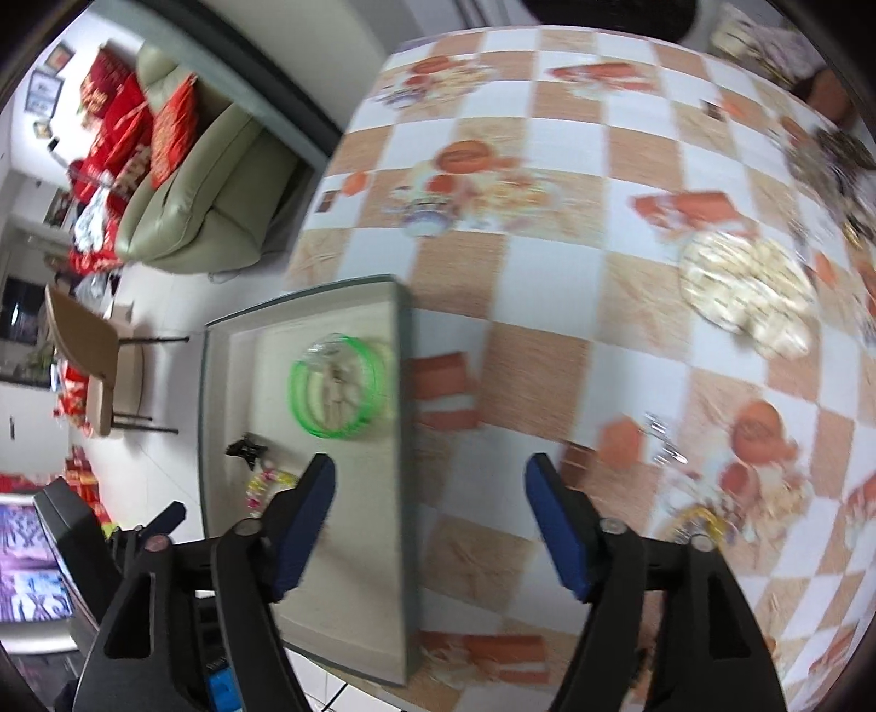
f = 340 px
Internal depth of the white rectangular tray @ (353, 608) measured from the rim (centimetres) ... 3.0 cm
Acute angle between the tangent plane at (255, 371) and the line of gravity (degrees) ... 89°
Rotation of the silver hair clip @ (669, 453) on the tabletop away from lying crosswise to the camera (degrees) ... 55°
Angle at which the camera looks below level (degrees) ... 68°
